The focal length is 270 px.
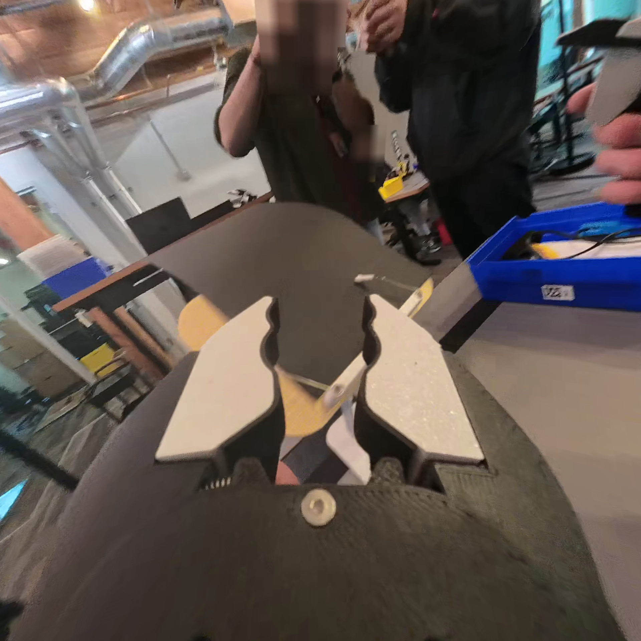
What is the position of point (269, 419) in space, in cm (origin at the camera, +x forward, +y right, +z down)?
(7.0, -1.3, 2.6)

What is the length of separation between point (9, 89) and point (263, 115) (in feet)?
7.593

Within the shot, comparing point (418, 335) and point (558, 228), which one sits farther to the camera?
point (558, 228)

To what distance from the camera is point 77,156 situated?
117.78 inches

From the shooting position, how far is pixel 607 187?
9.64 inches

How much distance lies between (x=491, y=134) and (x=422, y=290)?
788mm

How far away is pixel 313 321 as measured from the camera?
14.20 inches

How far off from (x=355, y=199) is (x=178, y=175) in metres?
3.874

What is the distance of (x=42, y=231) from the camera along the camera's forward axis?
1.858 m

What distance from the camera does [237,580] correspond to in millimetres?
41

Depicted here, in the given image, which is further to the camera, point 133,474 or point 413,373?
point 413,373

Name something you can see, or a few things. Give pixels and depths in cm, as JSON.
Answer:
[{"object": "table", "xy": [555, 381], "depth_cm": 37.7}, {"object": "yellow-and-white strip", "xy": [347, 378], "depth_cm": 30.5}, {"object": "blue bin", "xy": [555, 281], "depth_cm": 45.6}, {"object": "dark rounded panel", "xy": [294, 249], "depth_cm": 44.3}]

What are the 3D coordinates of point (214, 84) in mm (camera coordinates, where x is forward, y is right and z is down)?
(3802, -1498, -3339)

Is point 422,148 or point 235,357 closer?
point 235,357

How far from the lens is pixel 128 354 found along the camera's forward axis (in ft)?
7.175

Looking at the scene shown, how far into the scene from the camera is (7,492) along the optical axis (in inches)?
107.05

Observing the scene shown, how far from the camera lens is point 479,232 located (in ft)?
3.714

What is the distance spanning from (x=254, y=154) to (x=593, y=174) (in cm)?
426.9
